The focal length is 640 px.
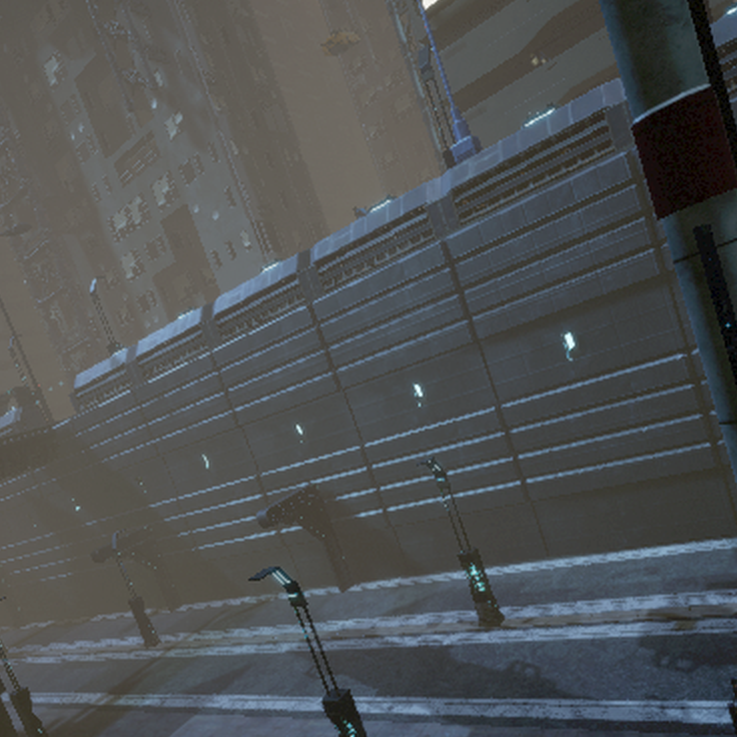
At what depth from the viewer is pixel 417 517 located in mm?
25158

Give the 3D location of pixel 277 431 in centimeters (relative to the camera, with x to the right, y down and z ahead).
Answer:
(-412, 294, 2821)

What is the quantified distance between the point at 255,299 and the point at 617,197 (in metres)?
14.5

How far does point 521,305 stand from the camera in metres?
21.9

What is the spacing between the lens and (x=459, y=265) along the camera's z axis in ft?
74.6

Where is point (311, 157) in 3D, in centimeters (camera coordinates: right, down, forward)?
(-746, -2541, 8480)

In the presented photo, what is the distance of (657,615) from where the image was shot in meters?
16.5

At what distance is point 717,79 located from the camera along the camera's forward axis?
843cm

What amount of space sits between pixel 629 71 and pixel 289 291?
20.2 meters

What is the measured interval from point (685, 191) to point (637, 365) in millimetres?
13905

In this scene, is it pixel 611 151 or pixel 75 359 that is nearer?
pixel 611 151

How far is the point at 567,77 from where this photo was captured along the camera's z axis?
31.3 meters

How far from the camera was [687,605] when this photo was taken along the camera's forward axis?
16.7 metres

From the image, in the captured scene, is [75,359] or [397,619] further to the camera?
[75,359]

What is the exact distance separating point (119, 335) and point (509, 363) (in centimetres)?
3968

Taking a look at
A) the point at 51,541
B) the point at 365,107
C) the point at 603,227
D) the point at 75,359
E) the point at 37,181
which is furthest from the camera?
the point at 365,107

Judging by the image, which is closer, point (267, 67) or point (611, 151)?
point (611, 151)

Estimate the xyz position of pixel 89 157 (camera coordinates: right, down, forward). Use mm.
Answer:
(-21507, -15685, 50953)

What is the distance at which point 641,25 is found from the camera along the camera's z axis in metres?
7.82

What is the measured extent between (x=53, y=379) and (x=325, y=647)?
197ft

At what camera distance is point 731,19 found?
19118 mm

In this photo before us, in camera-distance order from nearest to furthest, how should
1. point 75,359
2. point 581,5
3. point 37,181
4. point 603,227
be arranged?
point 603,227
point 581,5
point 37,181
point 75,359

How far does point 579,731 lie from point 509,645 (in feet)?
15.4
